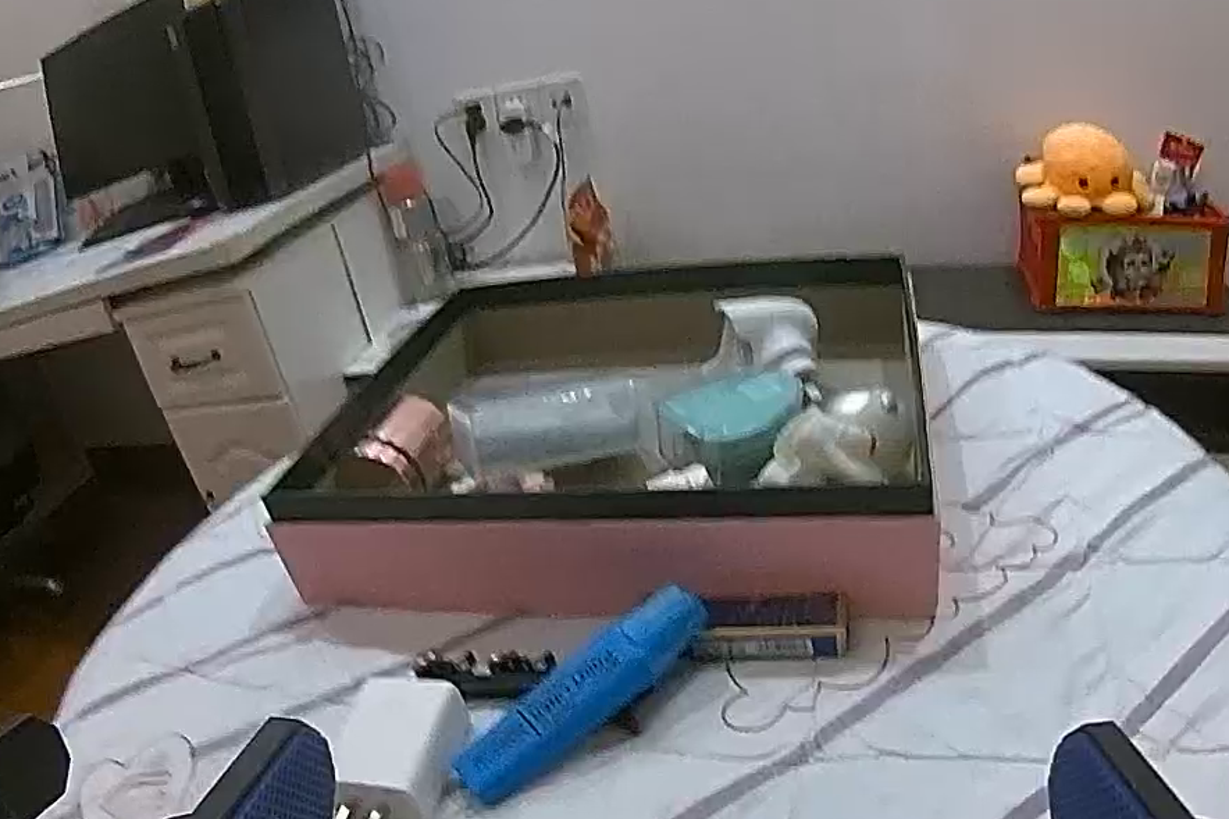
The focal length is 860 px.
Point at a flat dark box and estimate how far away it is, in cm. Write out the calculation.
Position in the image: (773, 627)
Edge pixels: (708, 627), (850, 627)
Size in pixels = 850 - 708 = 142 px
True size: about 5.1 cm
Depth = focal length * true size / size in pixels = 860 * 5.1 / 142 = 30.9 cm
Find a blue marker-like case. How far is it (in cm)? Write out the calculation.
Position in the image: (581, 695)
Edge pixels: (466, 788), (699, 600)
Size in pixels = sqrt((699 - 466)^2 + (788 - 600)^2) = 299 px
True size: about 10.2 cm
Depth = focal length * true size / size in pixels = 860 * 10.2 / 299 = 29.3 cm
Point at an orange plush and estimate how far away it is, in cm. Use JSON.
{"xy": [1086, 168], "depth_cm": 109.6}
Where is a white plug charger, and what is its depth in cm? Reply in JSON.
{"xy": [405, 748], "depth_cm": 26.6}
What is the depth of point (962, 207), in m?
1.37
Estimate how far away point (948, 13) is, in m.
1.19
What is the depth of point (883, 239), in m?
1.43
